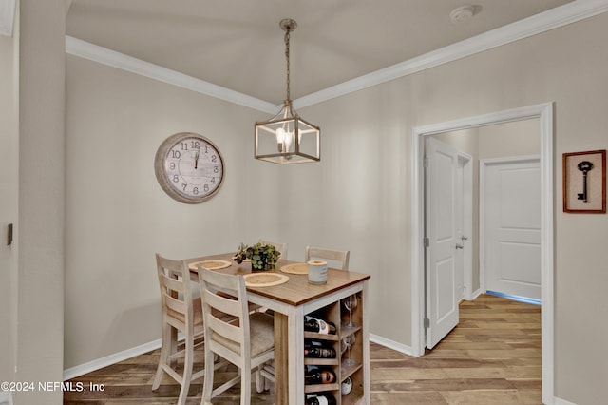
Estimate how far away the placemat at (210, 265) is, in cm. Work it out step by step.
Edge pixels: (188, 264), (231, 264)
Actual span ≈ 33.9 cm
Span in the image = 231 − 188 = 43 px
Focal length ≈ 290 px
Depth = focal length × actual span ÷ span in the image = 290 × 33.9 ÷ 43 = 228.6 cm
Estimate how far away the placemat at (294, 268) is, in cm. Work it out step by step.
Edge pixels: (280, 268), (307, 268)
Actual span ≈ 20.6 cm
Span in the image = 307 − 280 = 27 px
Depth = focal length × actual span ÷ span in the image = 290 × 20.6 ÷ 27 = 221.3 cm
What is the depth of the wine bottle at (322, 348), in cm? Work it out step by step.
Edge pixels: (304, 349), (335, 350)
Actual span ≈ 18.1 cm
Span in the image = √((335 − 304)² + (350 − 349)²) = 31 px
Depth = focal length × actual span ÷ span in the image = 290 × 18.1 ÷ 31 = 169.3 cm
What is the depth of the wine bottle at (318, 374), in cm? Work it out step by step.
Edge pixels: (304, 375), (336, 375)
Actual span ≈ 18.5 cm
Span in the image = 336 − 304 = 32 px
Depth = focal length × actual span ÷ span in the image = 290 × 18.5 ÷ 32 = 167.7 cm
